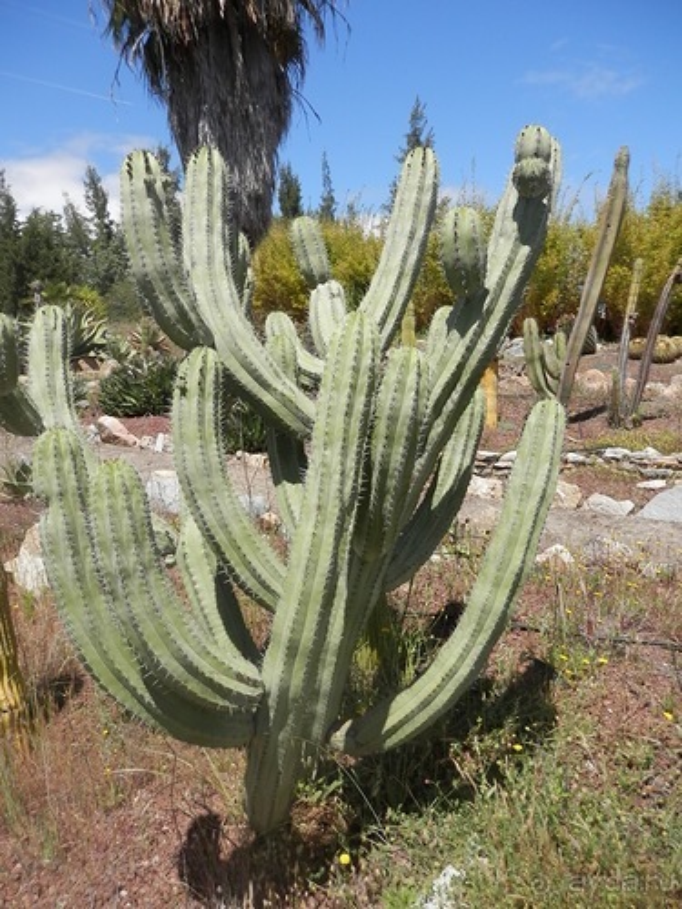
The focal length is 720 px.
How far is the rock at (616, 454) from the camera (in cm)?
762.1
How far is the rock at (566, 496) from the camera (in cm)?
611.7
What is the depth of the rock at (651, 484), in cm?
679.3
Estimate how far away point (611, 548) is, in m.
4.195
